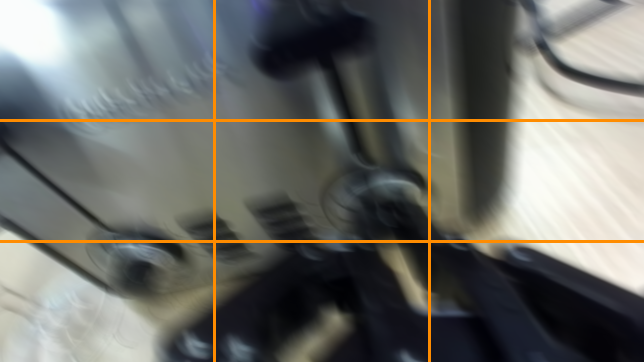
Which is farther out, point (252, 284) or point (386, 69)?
The farther one is point (386, 69).
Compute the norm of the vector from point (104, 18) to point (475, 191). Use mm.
My estimate is 166 millimeters.
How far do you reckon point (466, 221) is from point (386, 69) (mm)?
About 106 millimeters, straight-line.
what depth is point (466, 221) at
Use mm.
Roughly 196 millimeters.
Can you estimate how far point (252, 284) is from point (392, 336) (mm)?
~43 millimeters
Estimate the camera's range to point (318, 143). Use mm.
152 millimeters from the camera.
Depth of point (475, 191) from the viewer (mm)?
About 180 millimeters.
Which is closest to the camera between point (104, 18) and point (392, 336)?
Point (392, 336) is closer.
